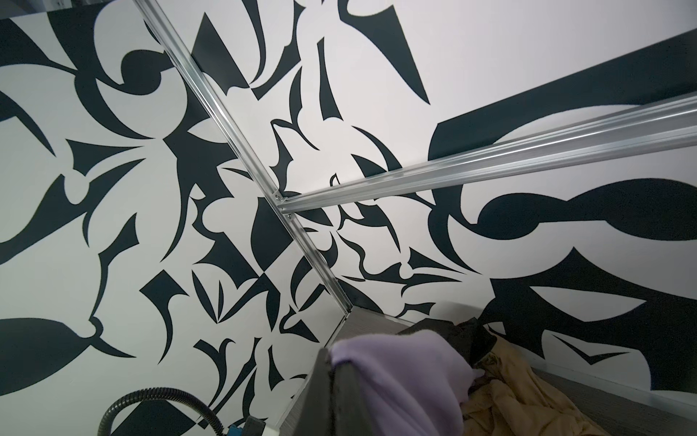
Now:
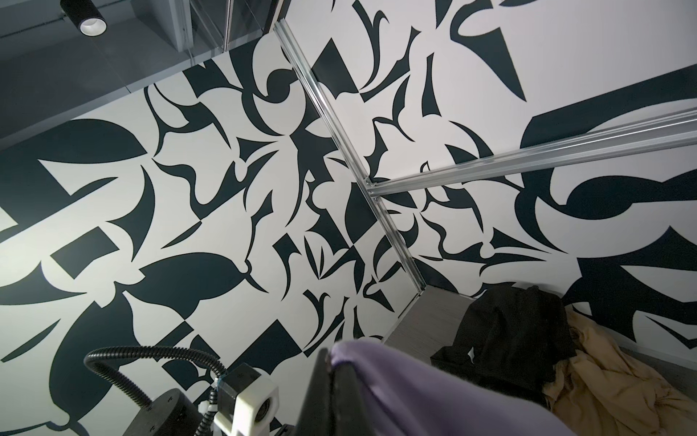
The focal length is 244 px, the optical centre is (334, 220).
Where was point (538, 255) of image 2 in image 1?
[454, 275]
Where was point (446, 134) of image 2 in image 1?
[351, 142]
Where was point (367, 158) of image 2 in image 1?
[273, 169]
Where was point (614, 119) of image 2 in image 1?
[518, 129]
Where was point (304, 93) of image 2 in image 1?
[184, 85]
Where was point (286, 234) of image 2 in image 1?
[163, 272]
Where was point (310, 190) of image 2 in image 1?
[198, 209]
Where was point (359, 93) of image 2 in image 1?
[251, 88]
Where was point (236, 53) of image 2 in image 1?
[62, 18]
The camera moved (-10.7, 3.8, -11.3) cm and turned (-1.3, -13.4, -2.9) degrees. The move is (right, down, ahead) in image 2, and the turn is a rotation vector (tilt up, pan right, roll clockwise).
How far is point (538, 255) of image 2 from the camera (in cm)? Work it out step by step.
Match in image 1: (454, 275)
Lens distortion: small
Without the rotation = (454, 275) rotated by (1.3, 13.4, 2.9) degrees = (531, 286)
Shift in y = 286 - 255 = 31 px
Pixels from centre = 286 - 220 = 66 px
Depth = (focal length × move down - pixels from centre × move ahead) / shift = (244 × 3.8 - 66 × (-11.3)) / 31 = (927.2 - (-745.8)) / 31 = 1673 / 31 = 54.0 cm
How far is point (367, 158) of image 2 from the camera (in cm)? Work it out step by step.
Match in image 1: (273, 169)
Lens distortion: small
Without the rotation = (273, 169) rotated by (1.3, 13.4, 2.9) degrees = (334, 163)
Shift in x = 334 - 367 = -33 px
Pixels from centre = 334 - 334 = 0 px
Depth = (focal length × move right - pixels from centre × move ahead) / shift = (244 × (-10.7) - 0 × (-11.3)) / (-33) = (-2610.8 - 0) / (-33) = -2610.8 / (-33) = 79.1 cm
